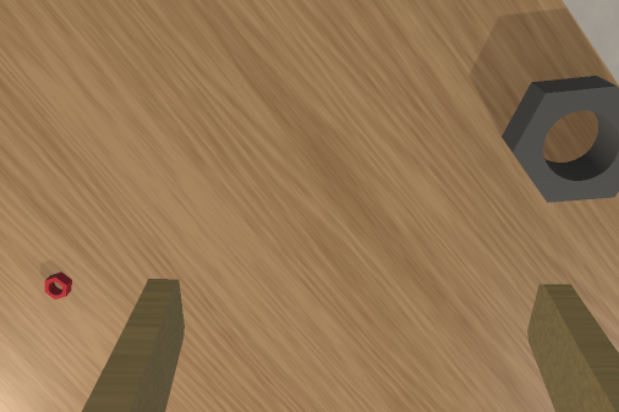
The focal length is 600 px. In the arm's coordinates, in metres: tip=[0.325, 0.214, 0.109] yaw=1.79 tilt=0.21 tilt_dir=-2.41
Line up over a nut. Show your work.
Nut: at (602, 157)
Going straight down, the gripper lands at: (369, 151)
Error right in the image ≈ 0.081 m
Error up in the image ≈ 0.005 m
Image right, in the arm's axes = (cos(yaw), sin(yaw)) = (cos(1.79), sin(1.79)) = (-0.217, 0.976)
Image up, in the arm's axes = (-sin(yaw), cos(yaw)) = (-0.976, -0.217)
Move = error right × image right + error up × image up = 0.081 × (-0.217, 0.976) + 0.005 × (-0.976, -0.217) = (-0.022, 0.078) m
New position = tip + move = (0.325, 0.214) + (-0.022, 0.078) = (0.303, 0.292) m
Distance to move = √((-0.022)² + 0.078²) = 0.081 m
Already lined up (within 0.02 m)? 0.081 ≥ 0.02, so no
